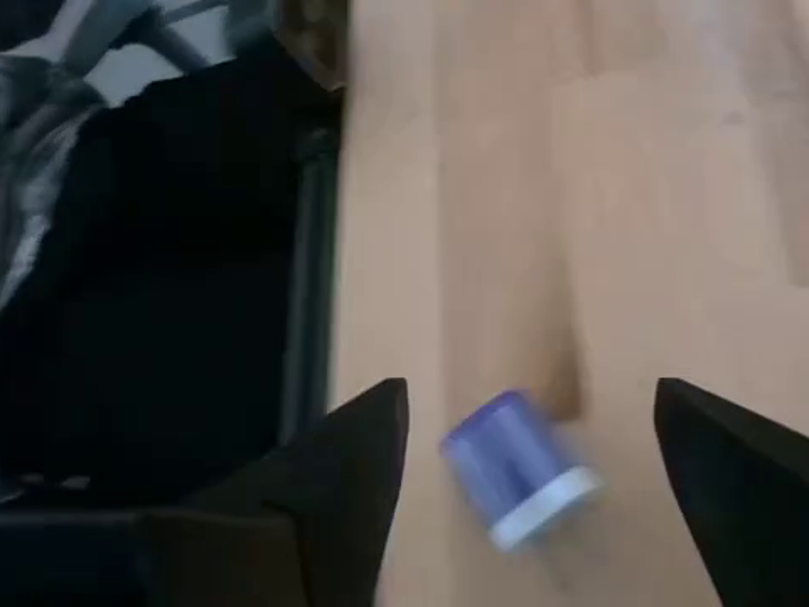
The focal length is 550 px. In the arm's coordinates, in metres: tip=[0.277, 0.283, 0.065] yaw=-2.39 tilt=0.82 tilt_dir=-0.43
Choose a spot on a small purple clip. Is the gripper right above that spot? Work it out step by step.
Small purple clip: pixel (514, 467)
Going straight down, the gripper lands at: (600, 445)
Offset right in the image ≈ -0.019 m
Offset up in the image ≈ -0.008 m
Image right, in the arm's axes = (cos(yaw), sin(yaw)) = (cos(-2.39), sin(-2.39)) = (-0.731, -0.683)
Image up, in the arm's axes = (-sin(yaw), cos(yaw)) = (0.683, -0.731)
Move = offset right × image right + offset up × image up = -0.019 × (-0.731, -0.683) + (-0.008) × (0.683, -0.731) = (0.008, 0.019) m
Goal = tip + move = (0.277, 0.283) + (0.008, 0.019) = (0.285, 0.302) m
Length of the move = √(0.008² + 0.019²) = 0.021 m
Lined up (within 0.02 m)? 0.021 ≥ 0.02, so no
